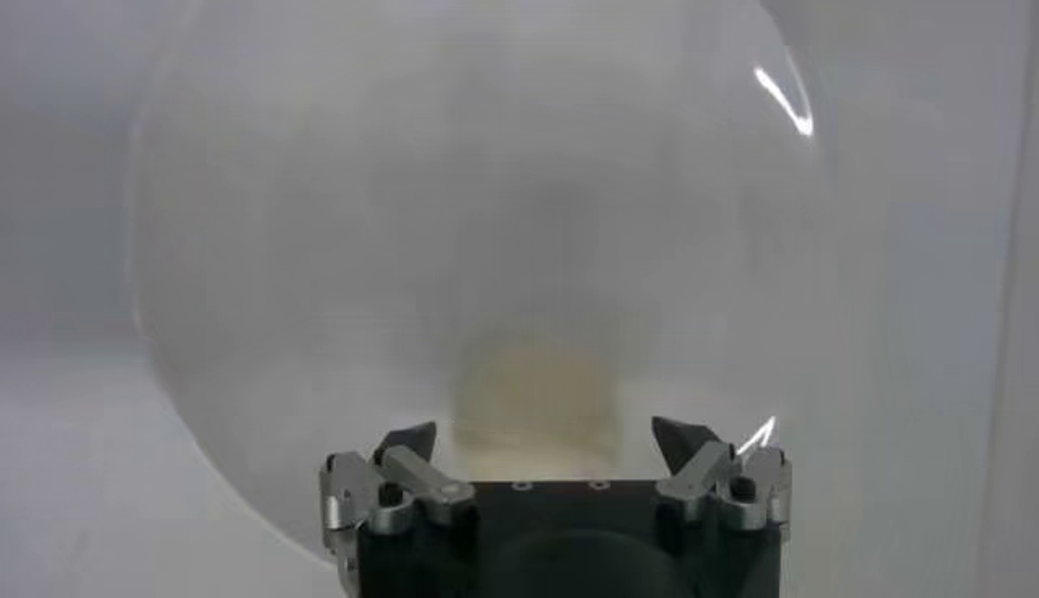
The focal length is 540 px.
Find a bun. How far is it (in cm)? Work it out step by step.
Pixel: (536, 390)
Edge pixels: (453, 410), (615, 403)
Span in pixels = √((615 - 453)² + (410 - 403)²) = 162 px
True span ≈ 8.0 cm
Depth = focal length · true span / span in pixels = 540 · 8.0 / 162 = 26.7 cm
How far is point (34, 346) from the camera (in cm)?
20.4
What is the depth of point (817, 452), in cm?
31.1
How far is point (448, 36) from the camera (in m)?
0.228
